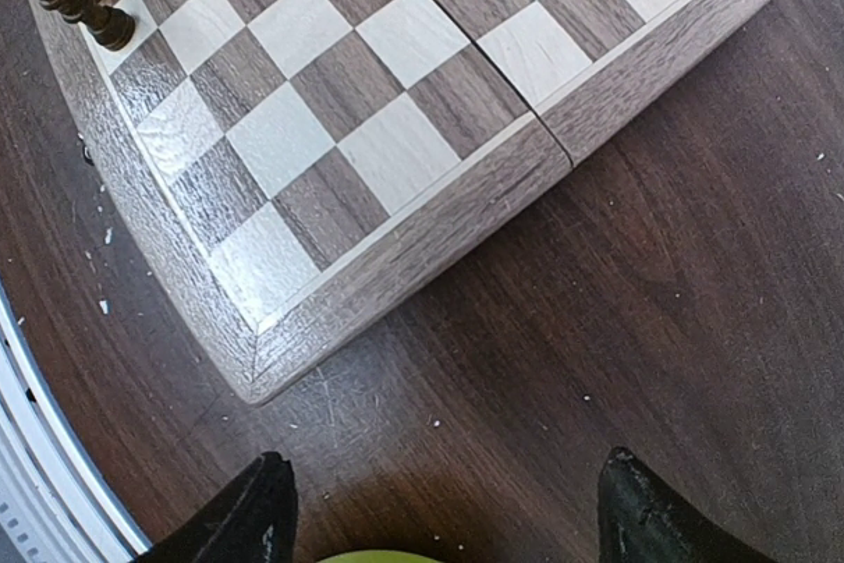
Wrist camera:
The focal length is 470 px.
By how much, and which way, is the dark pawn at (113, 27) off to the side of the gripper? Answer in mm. 132 millimeters to the left
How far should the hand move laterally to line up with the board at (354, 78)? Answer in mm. 30 millimeters to the left
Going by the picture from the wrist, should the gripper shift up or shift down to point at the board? Up
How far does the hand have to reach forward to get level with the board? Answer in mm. Approx. 99 millimeters
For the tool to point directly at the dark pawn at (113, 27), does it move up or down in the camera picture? Up
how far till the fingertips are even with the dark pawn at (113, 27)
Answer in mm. Approx. 104 millimeters
